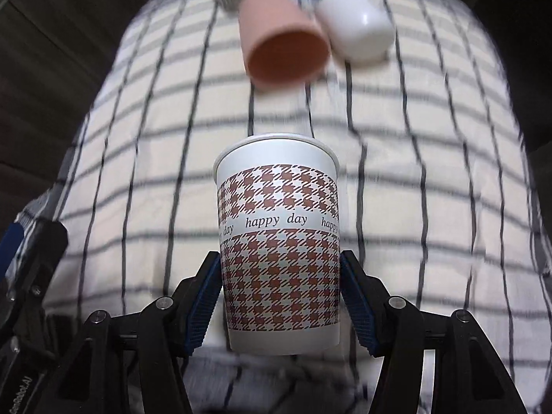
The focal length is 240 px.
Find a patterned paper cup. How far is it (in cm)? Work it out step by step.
Pixel: (275, 181)
Edges: (220, 247), (339, 240)
Span in pixels = √((339 - 220)² + (247 - 240)²) = 119 px
Actual span ≈ 5.3 cm
Depth = focal length × actual span / span in pixels = 240 × 5.3 / 119 = 10.7 cm
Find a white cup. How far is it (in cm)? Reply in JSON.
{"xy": [361, 33], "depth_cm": 16.5}
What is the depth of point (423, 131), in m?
0.191
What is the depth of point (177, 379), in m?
0.045
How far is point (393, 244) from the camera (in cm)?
17.8
